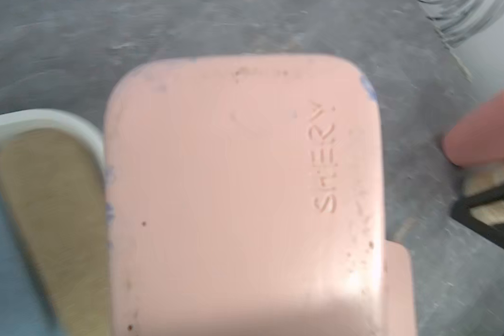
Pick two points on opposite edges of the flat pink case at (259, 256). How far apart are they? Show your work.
True size ~ 5.9 cm
Edges: (111, 261), (386, 252)
Apparent size = sqrt((386 - 111)**2 + (261 - 252)**2) = 275 px
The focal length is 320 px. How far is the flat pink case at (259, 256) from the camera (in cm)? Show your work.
Distance from the camera = focal length * true size / apparent size = 320 * 5.9 / 275 = 6.9 cm
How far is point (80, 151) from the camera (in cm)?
25.3
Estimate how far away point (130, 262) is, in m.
0.066
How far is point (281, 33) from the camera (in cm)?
44.1
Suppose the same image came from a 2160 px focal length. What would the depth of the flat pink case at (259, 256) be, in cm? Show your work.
Distance from the camera = focal length * true size / apparent size = 2160 * 5.9 / 275 = 46.3 cm
